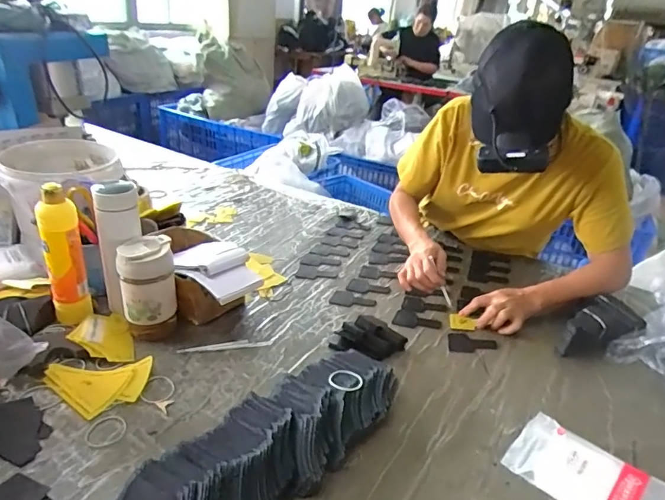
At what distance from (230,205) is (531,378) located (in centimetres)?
81.7

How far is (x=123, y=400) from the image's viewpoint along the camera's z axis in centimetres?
61.2

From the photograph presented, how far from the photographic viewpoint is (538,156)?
67.2 cm

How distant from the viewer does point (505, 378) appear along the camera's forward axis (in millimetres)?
722

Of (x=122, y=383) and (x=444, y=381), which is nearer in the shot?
(x=122, y=383)

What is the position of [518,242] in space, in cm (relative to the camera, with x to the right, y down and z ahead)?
(42.6, -1.7, 104.0)

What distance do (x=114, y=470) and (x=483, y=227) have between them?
83.3cm

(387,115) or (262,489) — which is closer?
(262,489)

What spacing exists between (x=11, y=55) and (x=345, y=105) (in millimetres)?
1722

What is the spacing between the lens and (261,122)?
108.79 inches

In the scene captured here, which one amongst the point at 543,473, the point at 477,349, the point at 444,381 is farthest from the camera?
the point at 477,349

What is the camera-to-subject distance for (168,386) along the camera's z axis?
64.9 centimetres

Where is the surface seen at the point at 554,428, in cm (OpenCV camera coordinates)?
(30.1, 24.2, 61.6)

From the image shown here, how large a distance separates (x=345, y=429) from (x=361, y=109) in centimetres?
221.5

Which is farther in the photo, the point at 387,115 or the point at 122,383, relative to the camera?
the point at 387,115

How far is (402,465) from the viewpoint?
0.574m

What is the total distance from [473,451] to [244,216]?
0.780 meters

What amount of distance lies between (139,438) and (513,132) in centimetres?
68.9

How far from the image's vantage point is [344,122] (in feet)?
8.398

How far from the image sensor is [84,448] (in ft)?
1.789

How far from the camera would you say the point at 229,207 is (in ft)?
3.873

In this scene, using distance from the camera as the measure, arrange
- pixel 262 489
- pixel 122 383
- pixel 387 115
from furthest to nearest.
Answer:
1. pixel 387 115
2. pixel 122 383
3. pixel 262 489

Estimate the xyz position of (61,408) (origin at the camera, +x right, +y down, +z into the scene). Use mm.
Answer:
(-354, 207, 594)
